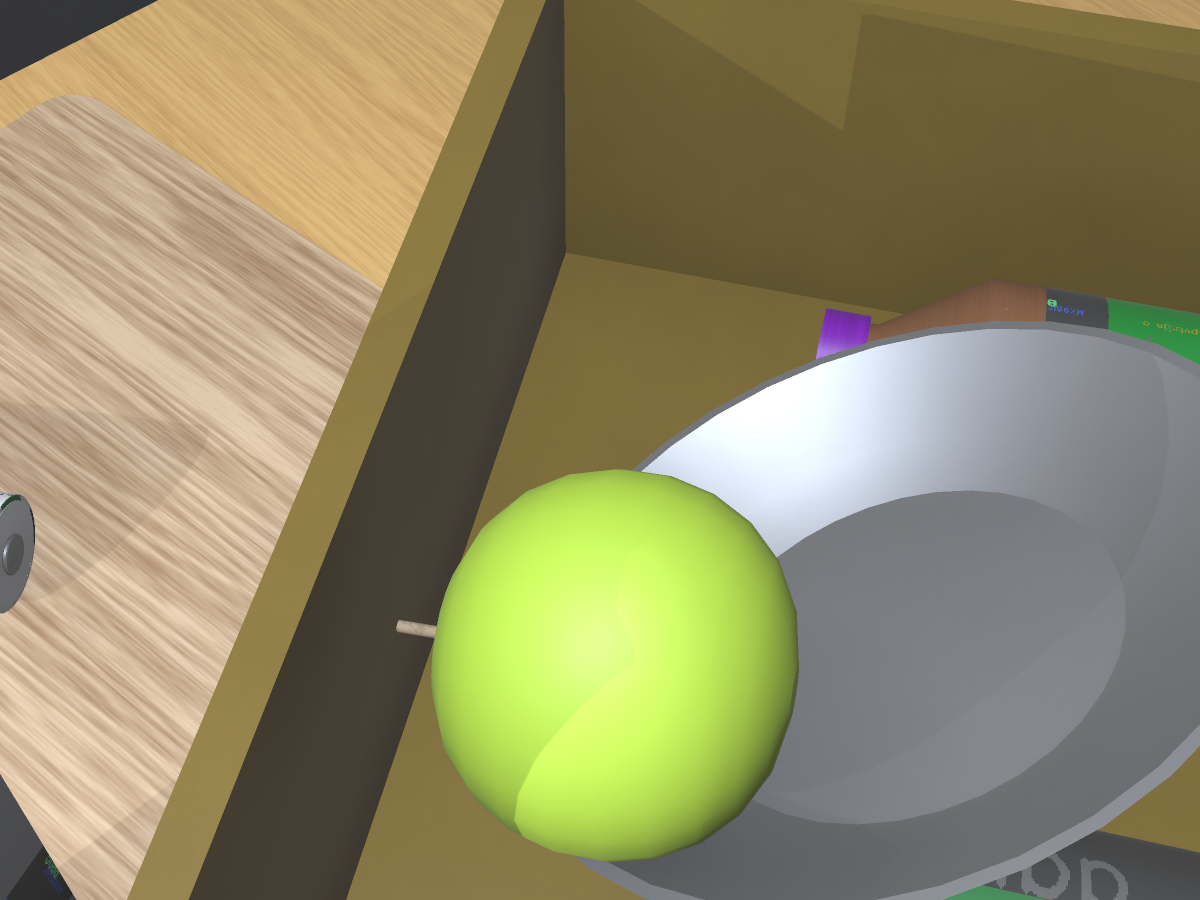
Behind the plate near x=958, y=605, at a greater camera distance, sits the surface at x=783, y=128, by 12 cm.
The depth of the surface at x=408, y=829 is 44 cm.
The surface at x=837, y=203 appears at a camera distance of 51 cm.
